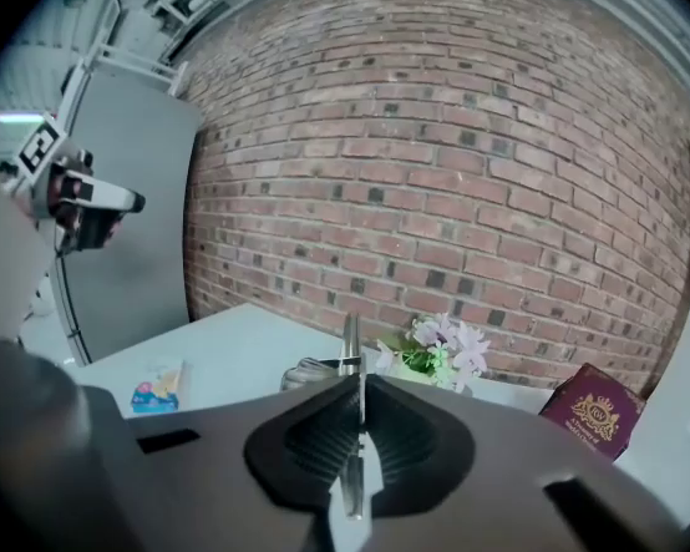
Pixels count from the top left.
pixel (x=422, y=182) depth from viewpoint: 39.4 cm.
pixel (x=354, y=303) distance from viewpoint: 51.6 cm.
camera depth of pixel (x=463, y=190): 36.1 cm.
